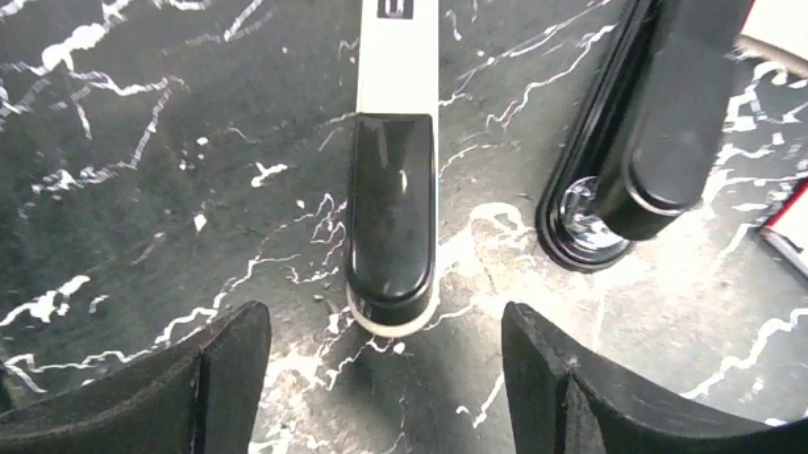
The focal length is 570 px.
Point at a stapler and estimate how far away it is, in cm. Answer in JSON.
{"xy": [394, 162], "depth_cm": 17.8}
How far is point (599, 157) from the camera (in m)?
0.230
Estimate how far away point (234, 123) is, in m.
0.243
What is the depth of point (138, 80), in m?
0.245
